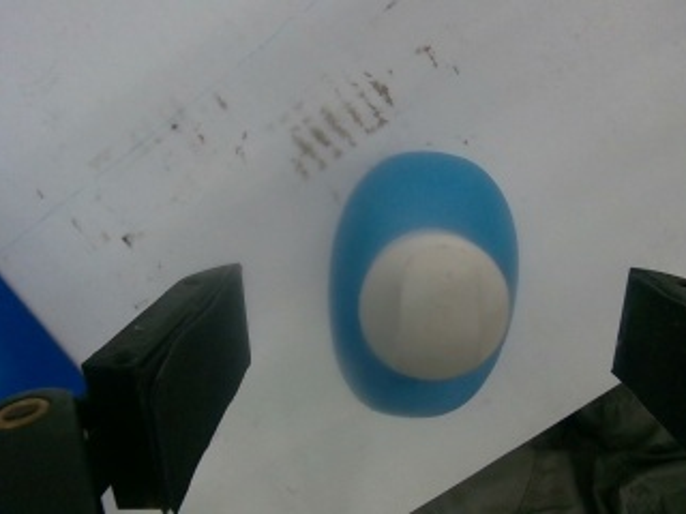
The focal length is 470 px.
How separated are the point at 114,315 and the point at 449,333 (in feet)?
0.90

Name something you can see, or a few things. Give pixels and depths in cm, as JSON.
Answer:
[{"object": "white cap", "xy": [436, 307], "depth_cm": 9.1}]

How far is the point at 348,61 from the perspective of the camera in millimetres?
270

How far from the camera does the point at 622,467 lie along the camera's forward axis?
0.42 m

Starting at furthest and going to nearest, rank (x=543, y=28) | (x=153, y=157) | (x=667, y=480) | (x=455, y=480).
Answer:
(x=667, y=480)
(x=455, y=480)
(x=153, y=157)
(x=543, y=28)

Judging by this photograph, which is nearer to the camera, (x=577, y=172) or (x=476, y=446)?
(x=577, y=172)

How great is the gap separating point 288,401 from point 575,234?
21.3 cm

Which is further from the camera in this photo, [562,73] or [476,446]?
[476,446]

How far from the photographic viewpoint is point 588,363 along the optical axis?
0.29m

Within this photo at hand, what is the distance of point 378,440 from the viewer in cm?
31.0

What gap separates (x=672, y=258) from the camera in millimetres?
274

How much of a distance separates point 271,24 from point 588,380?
11.63 inches

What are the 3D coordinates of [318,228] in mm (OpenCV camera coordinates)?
(-14, -18, 289)

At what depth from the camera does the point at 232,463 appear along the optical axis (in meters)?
0.32

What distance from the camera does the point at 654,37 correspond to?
25.3 centimetres

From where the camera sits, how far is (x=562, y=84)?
0.859 feet

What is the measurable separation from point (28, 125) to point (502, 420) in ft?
1.14

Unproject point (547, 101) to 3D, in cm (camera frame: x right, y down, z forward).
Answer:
(12.1, -9.2, 26.4)
